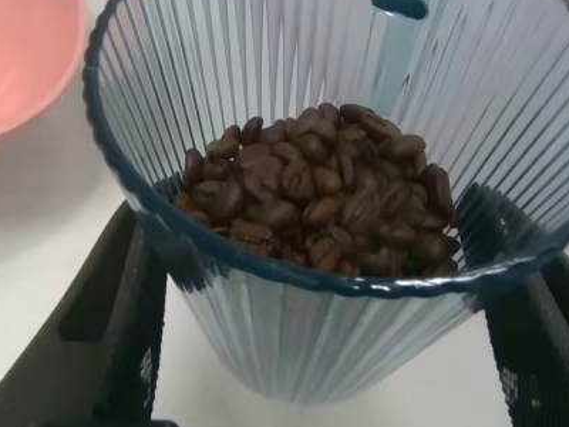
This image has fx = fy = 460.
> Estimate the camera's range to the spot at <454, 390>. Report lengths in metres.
Close to 0.393 metres.
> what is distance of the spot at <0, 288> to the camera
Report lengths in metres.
Its depth is about 0.197 metres.
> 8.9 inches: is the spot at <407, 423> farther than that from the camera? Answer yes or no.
Yes
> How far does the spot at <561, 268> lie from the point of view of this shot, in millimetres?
91 millimetres, roughly.
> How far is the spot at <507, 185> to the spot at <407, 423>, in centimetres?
Approximately 28.4 centimetres.
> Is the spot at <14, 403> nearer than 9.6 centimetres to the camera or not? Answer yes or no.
Yes
